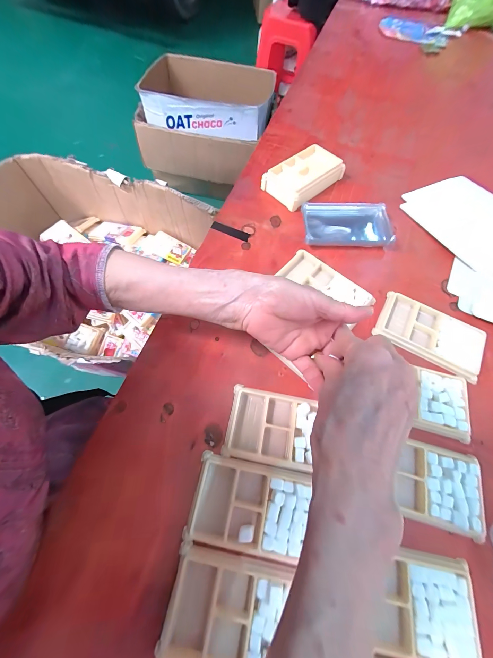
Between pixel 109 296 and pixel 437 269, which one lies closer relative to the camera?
pixel 109 296

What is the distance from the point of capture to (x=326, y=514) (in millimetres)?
131

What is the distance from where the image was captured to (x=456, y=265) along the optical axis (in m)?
0.41

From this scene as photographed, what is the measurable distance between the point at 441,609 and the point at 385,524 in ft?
0.68

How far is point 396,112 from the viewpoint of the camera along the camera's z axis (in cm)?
59.5

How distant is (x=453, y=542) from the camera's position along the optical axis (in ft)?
0.85

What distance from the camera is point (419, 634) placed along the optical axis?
221 mm

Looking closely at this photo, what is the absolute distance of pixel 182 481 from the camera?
0.888 ft

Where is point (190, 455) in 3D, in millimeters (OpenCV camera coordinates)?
(-62, 140, 283)

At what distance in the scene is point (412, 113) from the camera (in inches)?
22.79

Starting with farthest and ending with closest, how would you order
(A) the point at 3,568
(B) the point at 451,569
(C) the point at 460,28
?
(C) the point at 460,28
(B) the point at 451,569
(A) the point at 3,568

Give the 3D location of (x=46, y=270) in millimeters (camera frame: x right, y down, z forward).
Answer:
(-191, -56, 243)

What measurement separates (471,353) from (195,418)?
1.199ft

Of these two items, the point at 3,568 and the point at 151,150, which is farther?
the point at 151,150

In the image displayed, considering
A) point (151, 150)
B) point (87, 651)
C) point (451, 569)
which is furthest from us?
point (151, 150)

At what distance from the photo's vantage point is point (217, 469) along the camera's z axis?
27.2 cm

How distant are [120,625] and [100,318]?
0.48 metres

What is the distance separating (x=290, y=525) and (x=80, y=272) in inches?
12.99

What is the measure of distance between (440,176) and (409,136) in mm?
124

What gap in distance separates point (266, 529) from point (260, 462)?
59 mm

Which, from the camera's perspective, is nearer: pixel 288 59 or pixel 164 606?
pixel 164 606

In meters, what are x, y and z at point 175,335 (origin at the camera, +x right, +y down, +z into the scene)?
(-0.096, 0.009, 0.346)

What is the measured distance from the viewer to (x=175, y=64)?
1.21 meters
